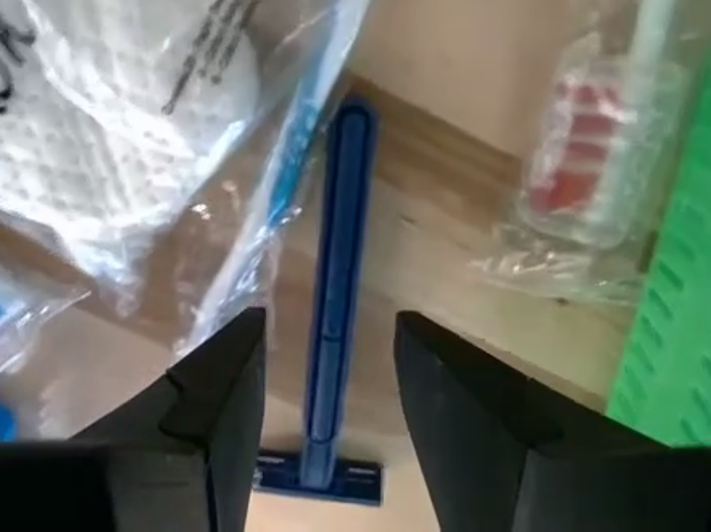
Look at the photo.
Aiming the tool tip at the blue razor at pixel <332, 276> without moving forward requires 0.1 cm left and 0.5 cm up.
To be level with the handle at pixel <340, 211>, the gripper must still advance 2.0 cm.
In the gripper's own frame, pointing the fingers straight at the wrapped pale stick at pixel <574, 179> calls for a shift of 5.1 cm right and 3.0 cm up.
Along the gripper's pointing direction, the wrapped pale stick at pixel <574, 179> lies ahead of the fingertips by 1.6 cm.
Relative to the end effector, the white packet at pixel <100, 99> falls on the left.
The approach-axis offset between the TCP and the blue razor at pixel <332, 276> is 2.0 cm.
